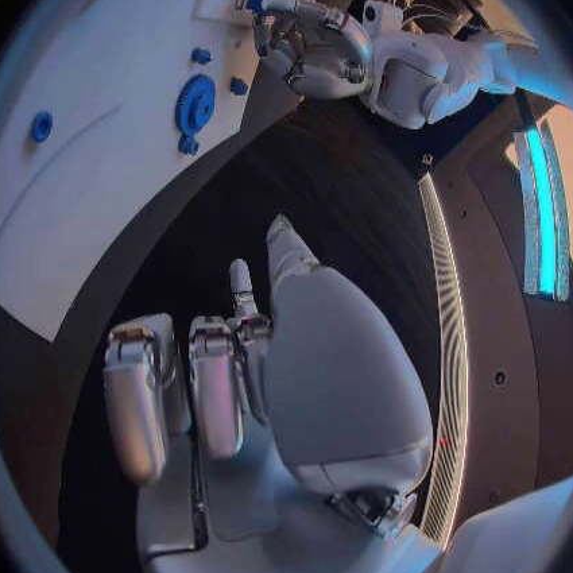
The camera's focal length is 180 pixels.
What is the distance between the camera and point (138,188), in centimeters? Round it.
16 centimeters.
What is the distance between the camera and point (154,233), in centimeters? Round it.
25 centimeters.
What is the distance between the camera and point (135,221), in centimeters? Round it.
19 centimeters.
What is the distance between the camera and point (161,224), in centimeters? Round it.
26 centimeters.
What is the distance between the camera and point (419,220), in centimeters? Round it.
163 centimeters.
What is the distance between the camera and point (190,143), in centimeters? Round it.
19 centimeters.
